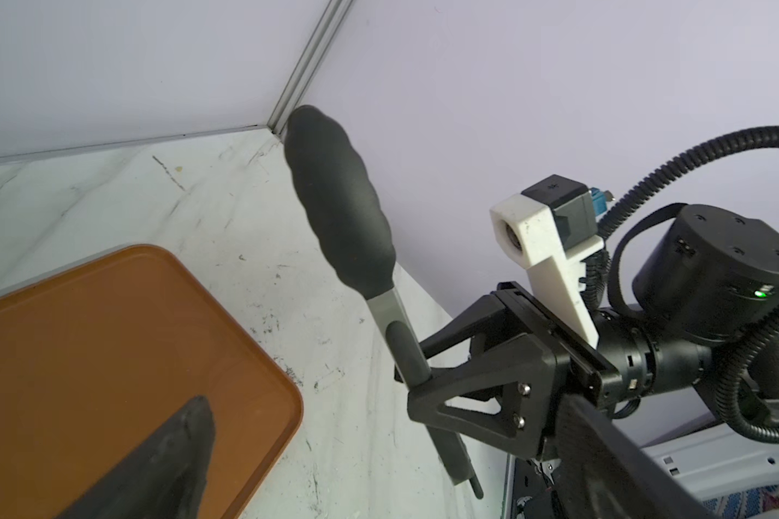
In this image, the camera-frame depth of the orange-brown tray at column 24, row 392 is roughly 29.3 cm.
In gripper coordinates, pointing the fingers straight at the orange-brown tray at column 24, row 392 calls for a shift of 28.9 cm left and 16.7 cm down.
